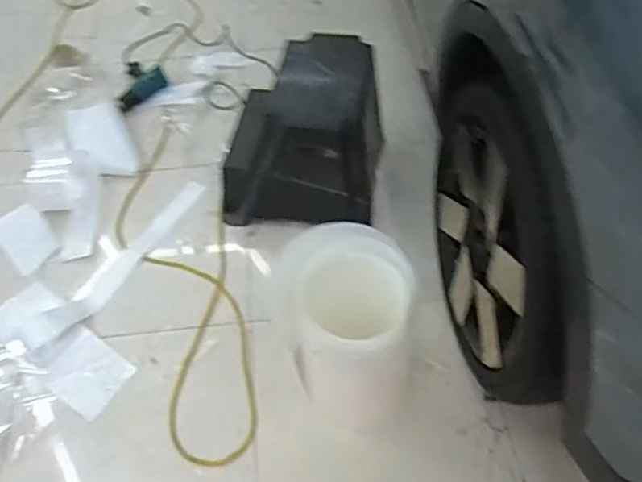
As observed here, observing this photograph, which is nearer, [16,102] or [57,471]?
[57,471]

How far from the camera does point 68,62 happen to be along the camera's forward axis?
207.6 cm

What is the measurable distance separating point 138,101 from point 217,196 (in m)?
0.508

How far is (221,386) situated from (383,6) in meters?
1.522

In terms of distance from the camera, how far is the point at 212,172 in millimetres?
1760

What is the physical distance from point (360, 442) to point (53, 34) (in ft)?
6.111

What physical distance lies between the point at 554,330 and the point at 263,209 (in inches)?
35.17

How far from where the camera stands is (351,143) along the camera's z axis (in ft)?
4.698

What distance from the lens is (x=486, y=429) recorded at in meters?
1.334

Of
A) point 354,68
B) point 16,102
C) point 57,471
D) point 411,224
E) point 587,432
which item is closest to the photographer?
point 587,432

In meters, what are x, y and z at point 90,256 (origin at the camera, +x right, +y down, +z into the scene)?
(-0.633, 0.043, 1.596)

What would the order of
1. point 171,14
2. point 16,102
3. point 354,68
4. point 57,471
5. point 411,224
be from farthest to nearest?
point 171,14
point 16,102
point 411,224
point 354,68
point 57,471

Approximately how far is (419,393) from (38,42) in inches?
72.91

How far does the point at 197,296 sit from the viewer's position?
5.081 ft

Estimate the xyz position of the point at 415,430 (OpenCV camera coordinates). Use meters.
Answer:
(0.216, 0.435, 1.331)

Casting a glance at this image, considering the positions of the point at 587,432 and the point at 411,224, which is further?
the point at 411,224

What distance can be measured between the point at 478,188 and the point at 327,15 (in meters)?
1.350

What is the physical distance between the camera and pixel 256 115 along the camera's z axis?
1.453m

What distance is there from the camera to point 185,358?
1452 millimetres

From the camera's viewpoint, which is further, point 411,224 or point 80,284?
point 411,224

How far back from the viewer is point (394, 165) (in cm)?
183.2

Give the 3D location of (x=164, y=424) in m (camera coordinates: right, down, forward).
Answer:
(-0.361, 0.423, 1.341)

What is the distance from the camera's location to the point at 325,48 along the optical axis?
1544mm
